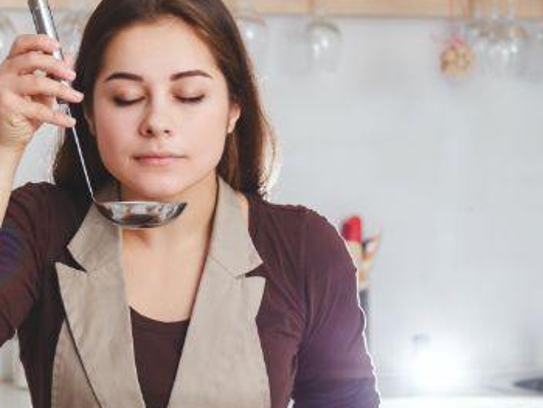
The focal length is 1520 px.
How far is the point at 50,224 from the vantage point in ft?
6.51

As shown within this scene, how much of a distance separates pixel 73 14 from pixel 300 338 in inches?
60.6

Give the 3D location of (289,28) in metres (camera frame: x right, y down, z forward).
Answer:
(0.04, -0.43, 3.79)

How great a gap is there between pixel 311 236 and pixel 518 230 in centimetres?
201

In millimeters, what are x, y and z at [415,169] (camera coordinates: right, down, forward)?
(367, -87, 3904)

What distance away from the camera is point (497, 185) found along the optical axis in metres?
3.96

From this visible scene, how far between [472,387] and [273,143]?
5.49 feet

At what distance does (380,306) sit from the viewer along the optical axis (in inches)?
153

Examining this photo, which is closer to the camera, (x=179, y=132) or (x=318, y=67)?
(x=179, y=132)

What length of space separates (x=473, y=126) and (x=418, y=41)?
27 centimetres

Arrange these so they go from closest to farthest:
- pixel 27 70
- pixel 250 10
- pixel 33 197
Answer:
pixel 27 70
pixel 33 197
pixel 250 10

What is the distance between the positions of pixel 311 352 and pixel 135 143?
0.40 m

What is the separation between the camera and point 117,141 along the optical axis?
1.85 metres

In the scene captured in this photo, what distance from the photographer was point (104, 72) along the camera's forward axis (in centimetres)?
191

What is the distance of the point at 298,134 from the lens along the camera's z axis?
3.82 meters

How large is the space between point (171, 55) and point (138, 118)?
0.34 feet

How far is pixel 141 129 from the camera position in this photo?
1.84 meters

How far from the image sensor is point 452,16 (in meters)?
3.88

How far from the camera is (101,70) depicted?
1923mm

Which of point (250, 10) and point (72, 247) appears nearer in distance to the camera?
point (72, 247)

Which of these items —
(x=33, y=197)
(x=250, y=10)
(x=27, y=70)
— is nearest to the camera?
(x=27, y=70)

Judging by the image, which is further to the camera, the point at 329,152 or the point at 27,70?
the point at 329,152

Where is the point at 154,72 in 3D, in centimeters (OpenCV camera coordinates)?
(-15, -16, 188)
